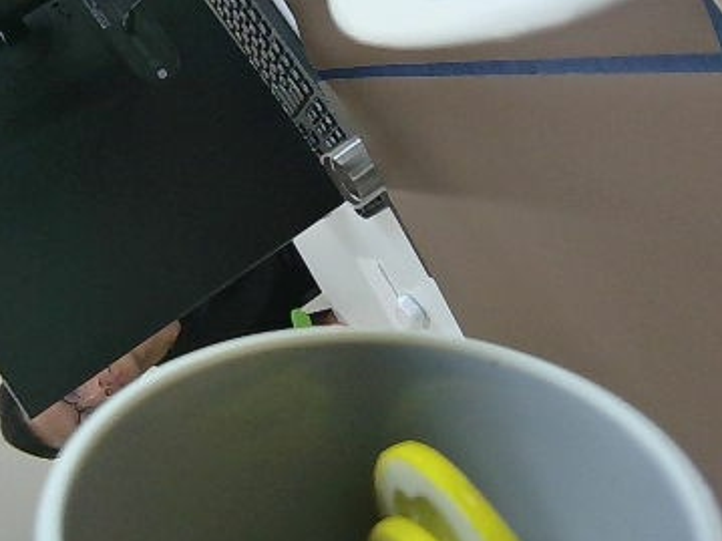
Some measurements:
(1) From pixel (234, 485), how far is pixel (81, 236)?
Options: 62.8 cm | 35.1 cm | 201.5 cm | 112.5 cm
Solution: 62.8 cm
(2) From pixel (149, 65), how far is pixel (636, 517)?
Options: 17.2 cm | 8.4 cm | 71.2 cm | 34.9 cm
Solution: 71.2 cm
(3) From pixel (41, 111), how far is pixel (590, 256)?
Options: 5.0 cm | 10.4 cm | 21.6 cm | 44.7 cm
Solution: 44.7 cm
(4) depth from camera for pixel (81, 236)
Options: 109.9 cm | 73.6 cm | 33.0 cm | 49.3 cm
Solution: 73.6 cm
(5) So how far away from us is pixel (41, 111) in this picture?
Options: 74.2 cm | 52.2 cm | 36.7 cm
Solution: 74.2 cm
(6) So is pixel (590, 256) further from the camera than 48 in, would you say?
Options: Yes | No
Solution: No
